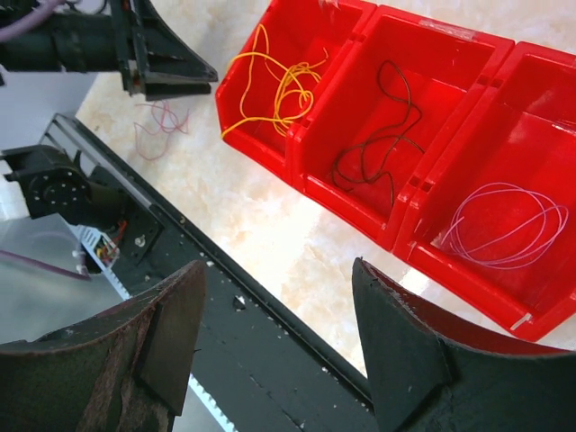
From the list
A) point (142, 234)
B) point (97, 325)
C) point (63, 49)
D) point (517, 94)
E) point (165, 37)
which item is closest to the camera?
point (97, 325)

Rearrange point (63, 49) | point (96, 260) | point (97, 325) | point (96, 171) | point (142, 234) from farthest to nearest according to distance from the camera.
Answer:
point (96, 171) → point (96, 260) → point (142, 234) → point (63, 49) → point (97, 325)

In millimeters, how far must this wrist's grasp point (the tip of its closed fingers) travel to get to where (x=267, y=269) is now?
253

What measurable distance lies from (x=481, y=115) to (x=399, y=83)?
0.128m

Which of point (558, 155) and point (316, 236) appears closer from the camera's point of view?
point (558, 155)

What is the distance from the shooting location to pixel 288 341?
367mm

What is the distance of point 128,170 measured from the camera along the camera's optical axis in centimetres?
55.3

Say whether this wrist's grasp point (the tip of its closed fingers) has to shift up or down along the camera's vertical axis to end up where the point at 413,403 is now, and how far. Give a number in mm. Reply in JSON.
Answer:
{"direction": "down", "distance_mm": 22}

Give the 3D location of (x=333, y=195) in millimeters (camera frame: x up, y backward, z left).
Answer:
(22, -328, -42)

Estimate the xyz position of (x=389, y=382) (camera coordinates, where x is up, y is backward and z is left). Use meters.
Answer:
(-0.046, -0.098, -0.028)

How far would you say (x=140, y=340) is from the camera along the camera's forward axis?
0.080 m

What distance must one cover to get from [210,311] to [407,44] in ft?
1.139

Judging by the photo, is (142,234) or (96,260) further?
(96,260)

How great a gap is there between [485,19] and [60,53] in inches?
16.26

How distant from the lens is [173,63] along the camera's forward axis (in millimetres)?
375

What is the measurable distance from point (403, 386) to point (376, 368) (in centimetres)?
2.5

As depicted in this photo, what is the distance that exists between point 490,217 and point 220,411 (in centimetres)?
33.6

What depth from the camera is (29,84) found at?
62.9 cm

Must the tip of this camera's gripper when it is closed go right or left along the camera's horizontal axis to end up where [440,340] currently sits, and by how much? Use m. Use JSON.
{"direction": "right", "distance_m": 0.034}

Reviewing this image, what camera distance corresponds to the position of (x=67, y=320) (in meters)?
0.536

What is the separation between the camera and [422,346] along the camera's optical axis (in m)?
0.076

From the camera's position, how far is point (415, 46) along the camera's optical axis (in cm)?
30.9

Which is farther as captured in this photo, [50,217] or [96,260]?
[50,217]

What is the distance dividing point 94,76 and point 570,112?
0.758 m

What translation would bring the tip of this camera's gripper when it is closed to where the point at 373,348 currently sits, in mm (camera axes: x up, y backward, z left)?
(-22, 36, -32)

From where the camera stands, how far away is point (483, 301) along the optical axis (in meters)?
0.262

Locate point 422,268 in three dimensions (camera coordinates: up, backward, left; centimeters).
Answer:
(-4.1, -29.1, -11.2)
